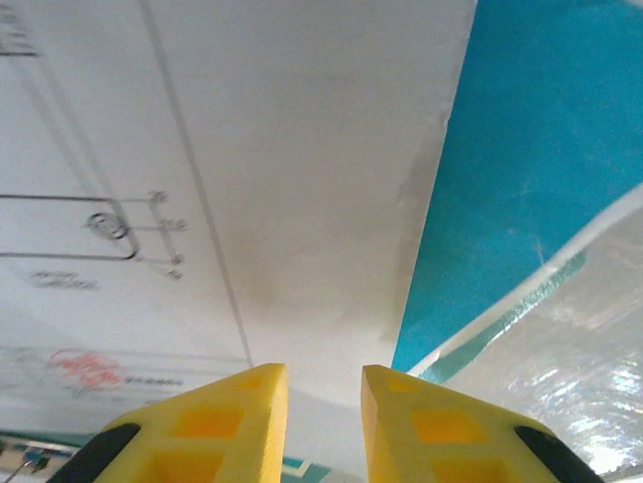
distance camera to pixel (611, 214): 6.8 centimeters
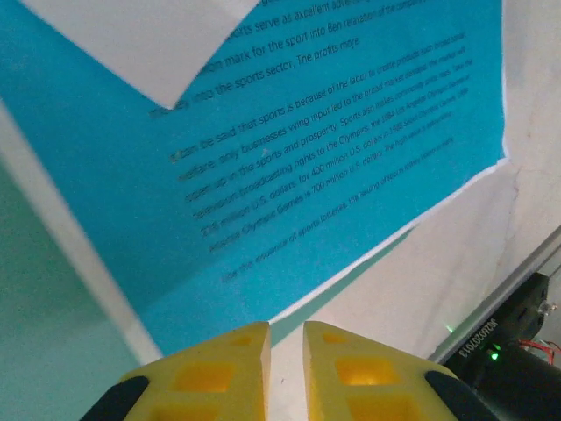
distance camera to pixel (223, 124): 10.6 centimeters
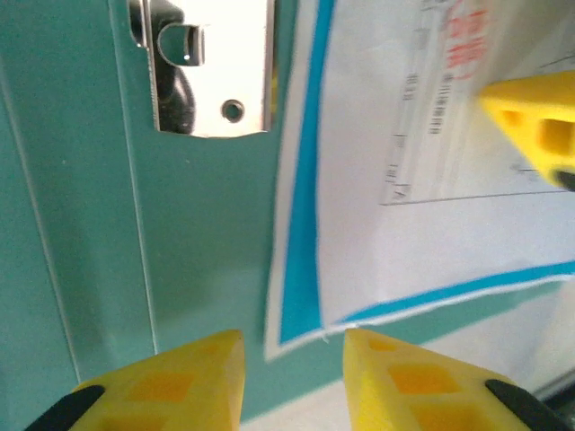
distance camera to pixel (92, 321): 9.2 centimeters
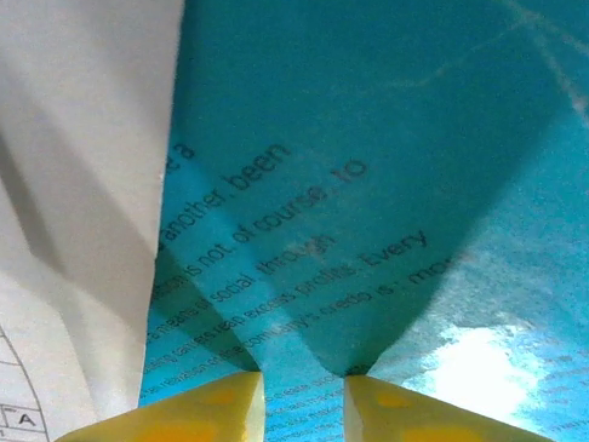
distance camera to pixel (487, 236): 6.1 centimeters
